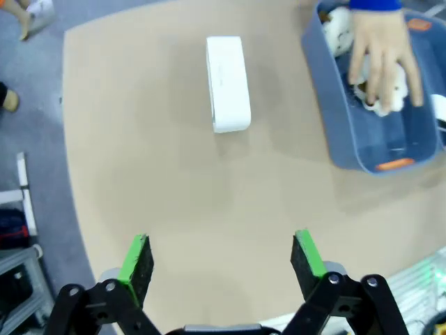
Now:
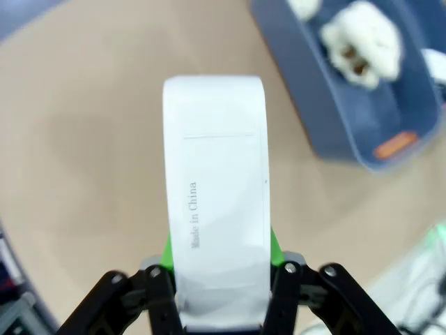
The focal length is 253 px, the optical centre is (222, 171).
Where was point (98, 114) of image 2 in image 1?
[175, 93]
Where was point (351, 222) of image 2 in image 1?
[351, 224]
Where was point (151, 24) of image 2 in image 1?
[226, 36]
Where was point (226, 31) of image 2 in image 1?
[280, 54]
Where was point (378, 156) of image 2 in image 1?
[380, 169]
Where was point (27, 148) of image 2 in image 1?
[109, 104]
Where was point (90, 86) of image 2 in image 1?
[172, 71]
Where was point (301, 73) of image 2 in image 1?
[329, 94]
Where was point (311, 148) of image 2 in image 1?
[329, 154]
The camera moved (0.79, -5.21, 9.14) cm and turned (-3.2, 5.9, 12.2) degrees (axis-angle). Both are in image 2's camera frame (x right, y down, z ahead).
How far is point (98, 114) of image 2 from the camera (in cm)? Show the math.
In image 1: (175, 93)
Lens distortion: too large to triangulate
Estimated depth: about 26.7 cm
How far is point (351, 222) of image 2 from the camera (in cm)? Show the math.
In image 1: (351, 224)
Lens distortion: too large to triangulate
Estimated depth: about 33.7 cm
